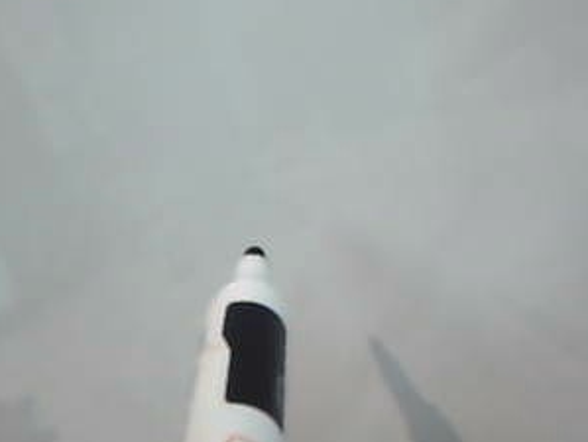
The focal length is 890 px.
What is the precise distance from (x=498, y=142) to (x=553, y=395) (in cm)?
6.4

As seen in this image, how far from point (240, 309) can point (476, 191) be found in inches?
2.78

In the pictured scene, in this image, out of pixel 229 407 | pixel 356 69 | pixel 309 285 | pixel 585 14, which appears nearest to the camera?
pixel 229 407

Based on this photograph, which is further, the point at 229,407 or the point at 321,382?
the point at 321,382

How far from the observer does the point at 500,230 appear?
19.5cm

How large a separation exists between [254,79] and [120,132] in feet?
0.235

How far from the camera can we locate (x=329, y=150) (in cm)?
21.9

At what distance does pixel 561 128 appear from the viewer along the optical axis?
0.174 m

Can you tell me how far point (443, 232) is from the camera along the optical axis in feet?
0.675

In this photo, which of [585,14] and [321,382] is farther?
[321,382]

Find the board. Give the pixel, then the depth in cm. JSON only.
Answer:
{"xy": [529, 61], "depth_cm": 17.2}

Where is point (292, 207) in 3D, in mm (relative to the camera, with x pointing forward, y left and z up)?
(238, 1, 4)

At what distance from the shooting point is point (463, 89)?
184 mm

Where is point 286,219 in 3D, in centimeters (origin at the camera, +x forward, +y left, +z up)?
(24.3, 0.2, 0.1)

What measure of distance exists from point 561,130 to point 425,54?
0.106ft

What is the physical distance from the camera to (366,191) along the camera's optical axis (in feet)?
0.708

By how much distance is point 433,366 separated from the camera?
0.228 metres

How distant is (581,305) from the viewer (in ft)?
0.625
